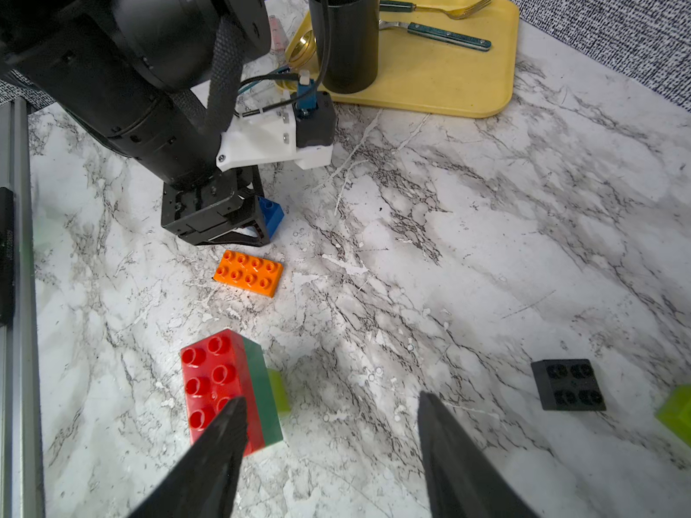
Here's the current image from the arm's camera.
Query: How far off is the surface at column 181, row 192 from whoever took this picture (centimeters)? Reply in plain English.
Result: The distance between the lens and the surface at column 181, row 192 is 21.3 centimeters.
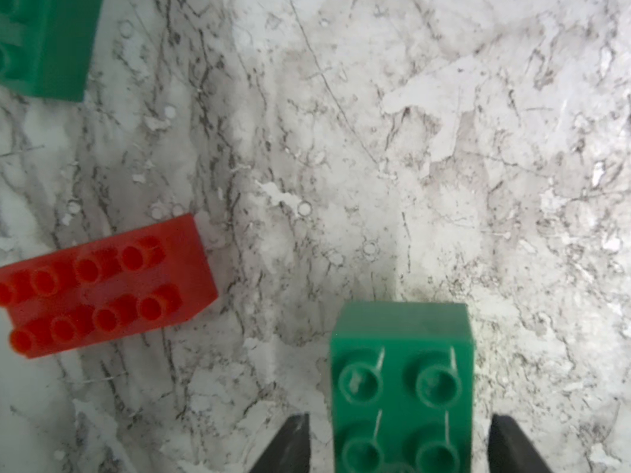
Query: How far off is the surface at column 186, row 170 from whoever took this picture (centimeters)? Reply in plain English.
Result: The distance between the lens and the surface at column 186, row 170 is 14.3 centimeters.
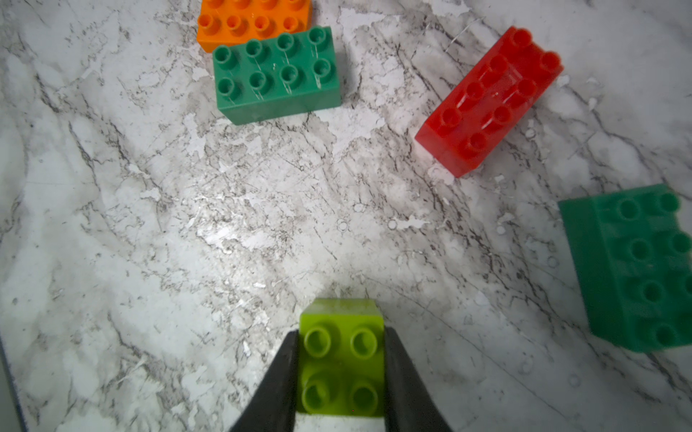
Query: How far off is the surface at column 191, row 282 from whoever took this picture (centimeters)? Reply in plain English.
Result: The distance between the lens and the surface at column 191, row 282 is 13.4 centimeters.
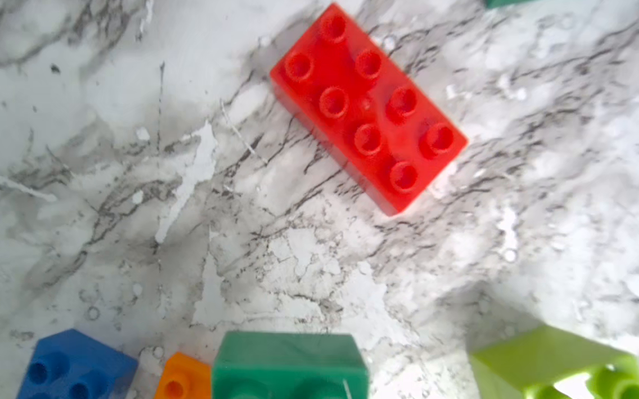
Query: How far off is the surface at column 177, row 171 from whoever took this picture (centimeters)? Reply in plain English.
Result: The distance between the lens and the surface at column 177, row 171 is 13.8 centimeters.
